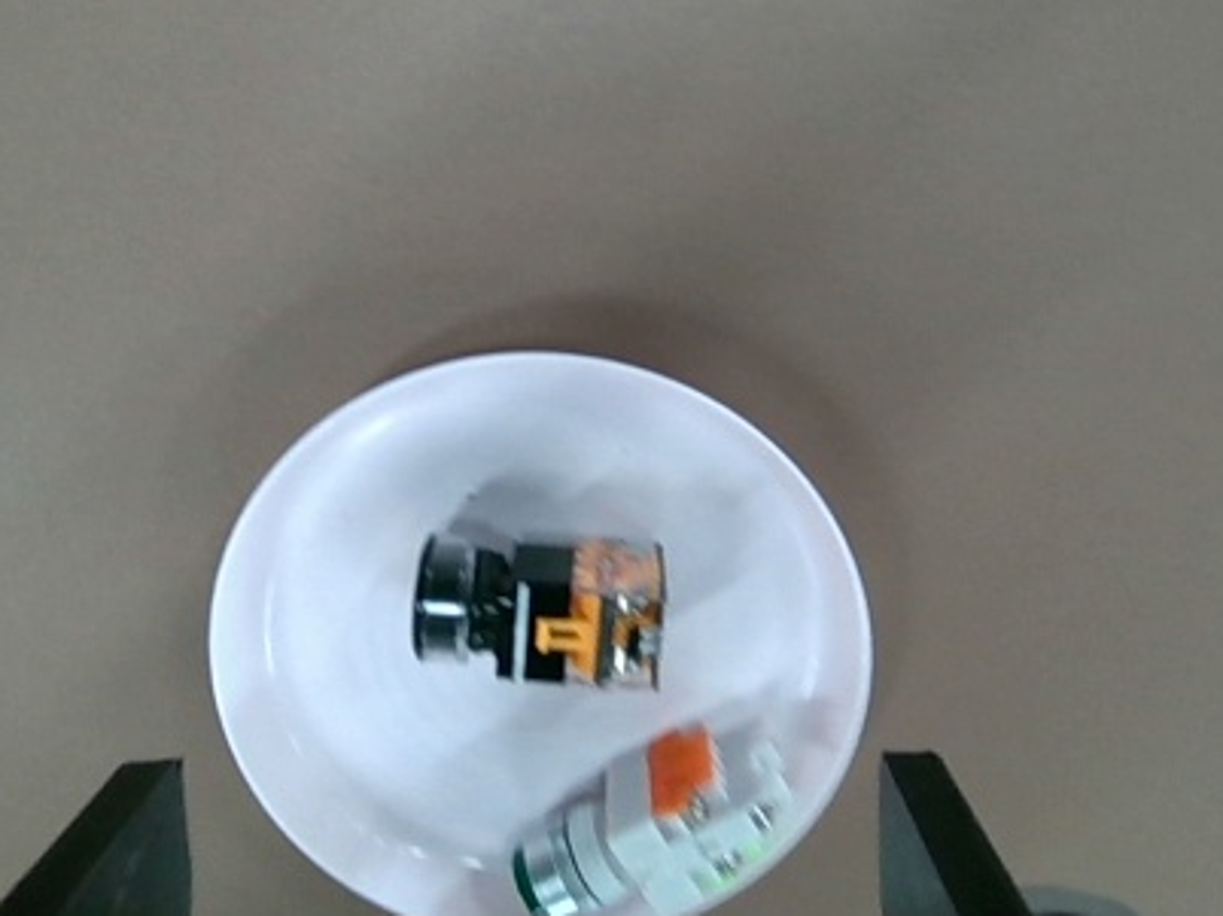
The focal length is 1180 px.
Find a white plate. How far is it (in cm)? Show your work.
Position in the image: (403, 768)
Edge pixels: (211, 649), (868, 649)
Span in pixels = 868 - 211 = 657 px
True span ≈ 18.9 cm
Distance from the camera = focal length · true span / span in pixels = 1180 · 18.9 / 657 = 33.9 cm
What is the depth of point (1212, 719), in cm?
36.2
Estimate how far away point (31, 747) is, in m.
0.360
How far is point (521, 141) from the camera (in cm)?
31.7
